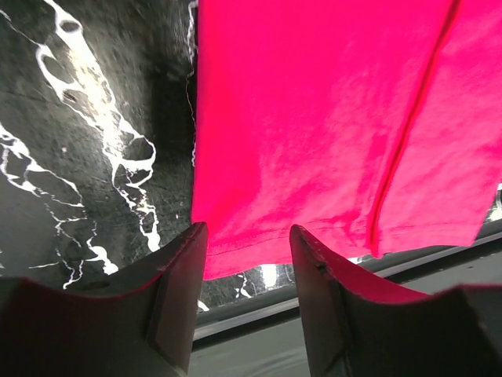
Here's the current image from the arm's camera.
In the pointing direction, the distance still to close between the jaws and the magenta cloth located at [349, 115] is 0.067 meters.
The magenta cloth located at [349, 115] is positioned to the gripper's right.
